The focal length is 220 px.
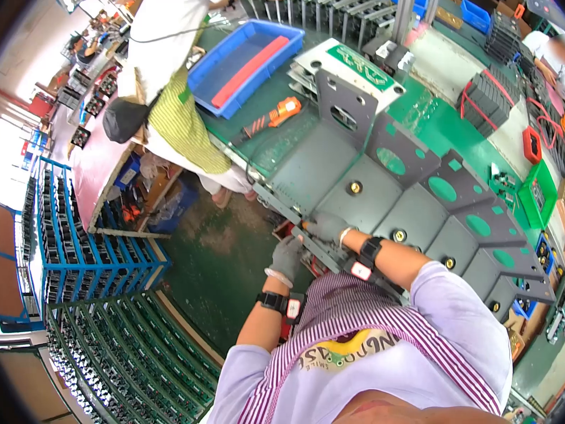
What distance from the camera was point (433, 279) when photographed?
0.847 ft

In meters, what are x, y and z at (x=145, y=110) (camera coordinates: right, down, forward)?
(-0.407, -0.292, 0.490)

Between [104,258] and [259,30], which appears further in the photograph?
[104,258]

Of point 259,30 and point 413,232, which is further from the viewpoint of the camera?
point 259,30

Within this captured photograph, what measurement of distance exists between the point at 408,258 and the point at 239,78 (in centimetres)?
67.1

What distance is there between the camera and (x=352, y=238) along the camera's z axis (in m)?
0.42

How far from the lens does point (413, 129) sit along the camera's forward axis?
52.6cm

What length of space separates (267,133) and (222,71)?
1.395 ft

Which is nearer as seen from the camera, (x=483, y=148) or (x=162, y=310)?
(x=483, y=148)

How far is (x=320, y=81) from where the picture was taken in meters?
0.42

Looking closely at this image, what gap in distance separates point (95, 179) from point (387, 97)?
4.361 feet

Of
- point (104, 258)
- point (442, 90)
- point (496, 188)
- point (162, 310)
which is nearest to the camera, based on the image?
point (496, 188)

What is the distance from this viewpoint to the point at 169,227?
1429mm

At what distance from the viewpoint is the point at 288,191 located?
0.59 m

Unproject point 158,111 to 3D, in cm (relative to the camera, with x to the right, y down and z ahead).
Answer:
(-37.0, -29.1, 51.0)

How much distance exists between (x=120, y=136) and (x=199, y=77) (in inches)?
15.51

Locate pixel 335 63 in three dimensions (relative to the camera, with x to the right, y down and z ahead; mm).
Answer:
(133, -392, 462)

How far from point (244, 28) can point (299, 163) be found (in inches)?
25.71

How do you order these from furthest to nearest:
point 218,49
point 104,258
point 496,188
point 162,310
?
1. point 162,310
2. point 104,258
3. point 218,49
4. point 496,188

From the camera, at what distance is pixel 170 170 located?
3.835 ft

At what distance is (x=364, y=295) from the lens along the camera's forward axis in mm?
458

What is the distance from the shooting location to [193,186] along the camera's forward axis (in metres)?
1.46

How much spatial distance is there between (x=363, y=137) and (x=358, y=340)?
46.3cm
